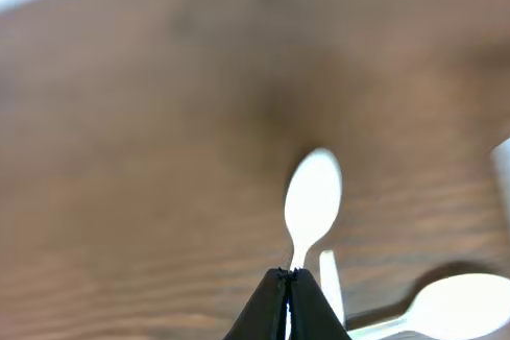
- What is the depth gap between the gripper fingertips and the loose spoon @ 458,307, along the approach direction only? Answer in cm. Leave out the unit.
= 8.7
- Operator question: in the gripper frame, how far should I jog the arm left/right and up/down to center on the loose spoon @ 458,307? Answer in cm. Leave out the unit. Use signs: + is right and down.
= [+11.6, +10.8]
